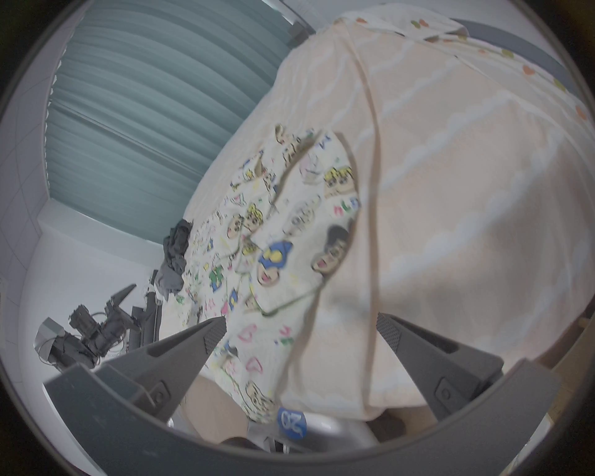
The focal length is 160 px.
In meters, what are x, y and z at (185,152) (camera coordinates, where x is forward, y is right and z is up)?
(1.326, -1.145, 0.876)

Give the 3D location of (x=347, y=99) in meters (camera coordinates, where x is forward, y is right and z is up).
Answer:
(0.178, 0.072, 0.196)

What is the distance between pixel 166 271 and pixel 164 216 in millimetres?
1934

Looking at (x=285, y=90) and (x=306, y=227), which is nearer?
(x=306, y=227)

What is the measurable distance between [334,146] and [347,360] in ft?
0.701

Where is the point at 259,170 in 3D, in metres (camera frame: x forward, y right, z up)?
(0.321, -0.079, 0.142)

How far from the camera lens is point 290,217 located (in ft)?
0.611

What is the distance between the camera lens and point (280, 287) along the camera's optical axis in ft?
0.458

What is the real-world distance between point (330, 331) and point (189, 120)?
72.17 inches

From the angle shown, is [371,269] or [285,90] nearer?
[371,269]

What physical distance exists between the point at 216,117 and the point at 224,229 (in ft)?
4.942

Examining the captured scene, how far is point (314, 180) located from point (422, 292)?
15.6 centimetres

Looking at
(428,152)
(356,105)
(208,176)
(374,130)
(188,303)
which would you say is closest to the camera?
(428,152)

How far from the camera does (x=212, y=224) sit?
45.3 centimetres

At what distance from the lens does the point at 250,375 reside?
14.6cm

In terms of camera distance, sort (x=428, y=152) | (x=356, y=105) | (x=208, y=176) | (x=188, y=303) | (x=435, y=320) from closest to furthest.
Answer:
(x=435, y=320)
(x=428, y=152)
(x=356, y=105)
(x=188, y=303)
(x=208, y=176)

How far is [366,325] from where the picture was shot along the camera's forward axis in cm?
10.2

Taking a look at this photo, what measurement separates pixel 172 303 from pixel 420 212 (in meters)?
0.996

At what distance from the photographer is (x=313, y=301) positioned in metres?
0.132

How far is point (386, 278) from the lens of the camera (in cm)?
10.5

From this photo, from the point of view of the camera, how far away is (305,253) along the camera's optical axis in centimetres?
12.9

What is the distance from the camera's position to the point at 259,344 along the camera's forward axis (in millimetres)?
138

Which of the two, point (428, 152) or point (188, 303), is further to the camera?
point (188, 303)
